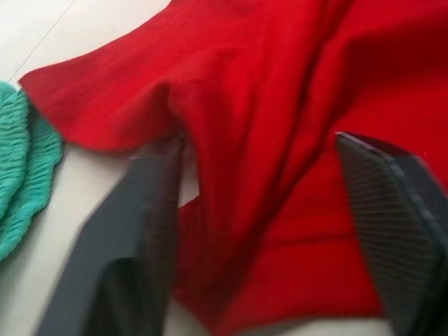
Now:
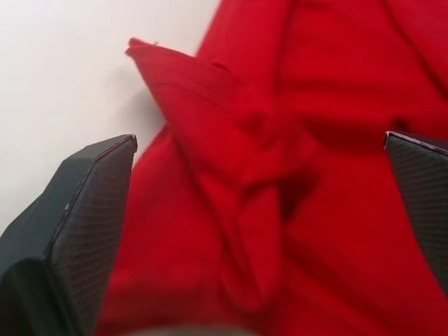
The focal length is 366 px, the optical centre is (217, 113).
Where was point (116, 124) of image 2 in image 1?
hidden
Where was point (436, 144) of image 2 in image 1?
on the gripper
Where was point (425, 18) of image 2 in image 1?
out of view
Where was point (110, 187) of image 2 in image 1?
on the gripper
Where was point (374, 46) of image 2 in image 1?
out of view
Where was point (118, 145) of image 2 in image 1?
on the gripper
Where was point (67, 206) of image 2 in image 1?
on the gripper
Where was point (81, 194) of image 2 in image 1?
on the gripper
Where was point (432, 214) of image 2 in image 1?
on the gripper
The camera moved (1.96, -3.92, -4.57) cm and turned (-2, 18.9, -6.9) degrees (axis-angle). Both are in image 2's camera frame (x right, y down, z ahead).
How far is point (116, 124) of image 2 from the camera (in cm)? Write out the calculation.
Same point in image 1: hidden, so can't triangulate
Depth by eye ≈ 20.0 cm
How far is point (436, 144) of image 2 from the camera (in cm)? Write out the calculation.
Same point in image 1: it moves with the camera, so can't triangulate
Depth by eye ≈ 8.0 cm
